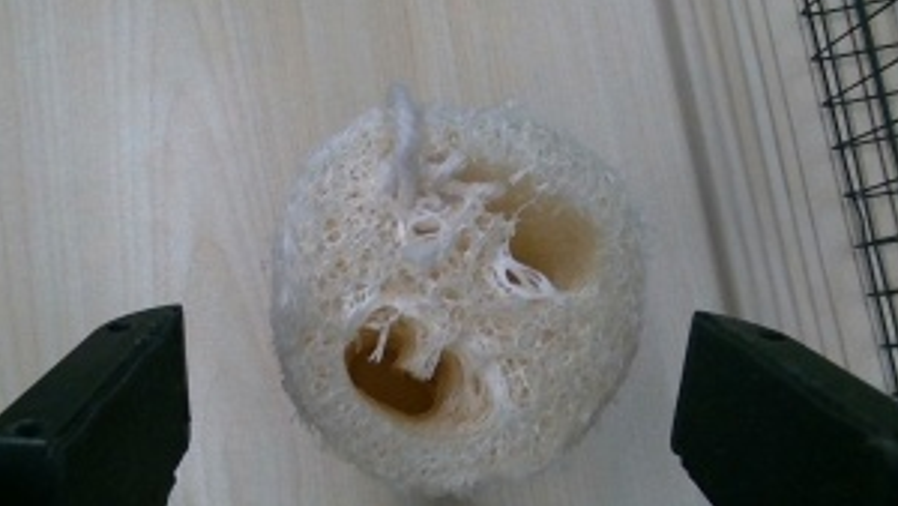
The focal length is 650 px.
Question: Planning a pinch grasp on the loofah: how wide is it?
1) 2.3 inches
2) 1.2 inches
Answer: 1)

Question: How far is the loofah from me, looking through this camera?
1) 2.8 inches
2) 3.9 inches
Answer: 2)

